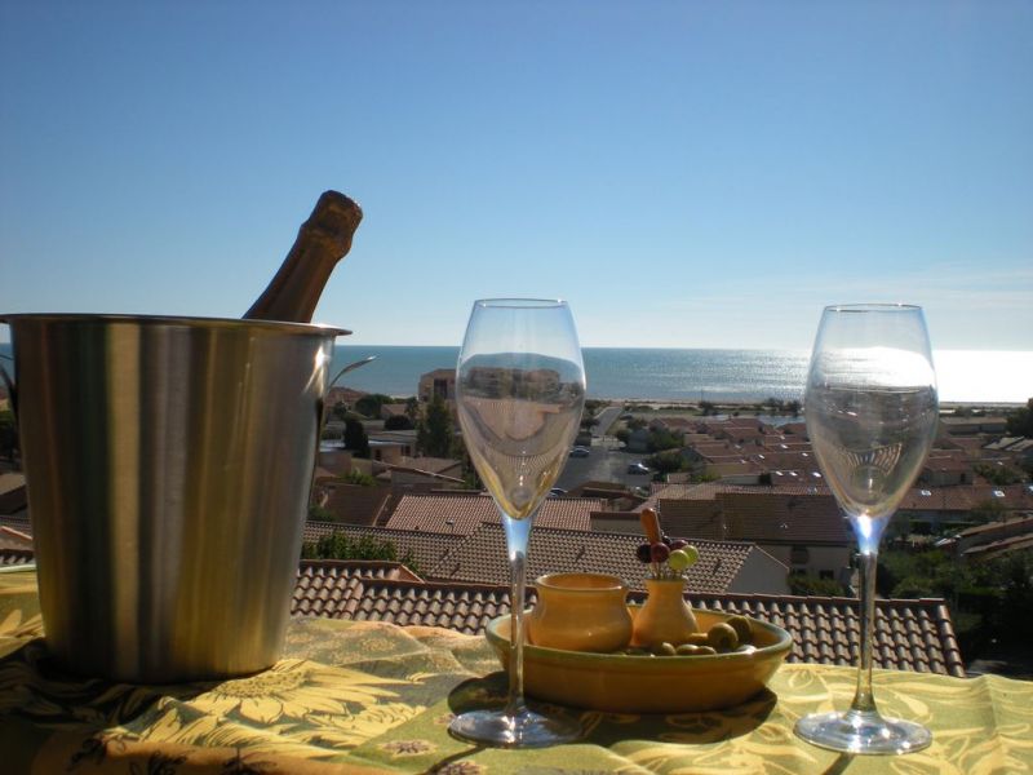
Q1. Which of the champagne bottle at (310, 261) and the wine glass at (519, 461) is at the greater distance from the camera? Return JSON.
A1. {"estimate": "champagne bottle"}

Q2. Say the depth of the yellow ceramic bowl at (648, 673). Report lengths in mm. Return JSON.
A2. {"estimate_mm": 801}

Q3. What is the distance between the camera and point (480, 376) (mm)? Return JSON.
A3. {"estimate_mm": 804}

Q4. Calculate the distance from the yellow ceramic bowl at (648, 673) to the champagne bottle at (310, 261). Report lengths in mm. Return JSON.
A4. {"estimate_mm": 377}

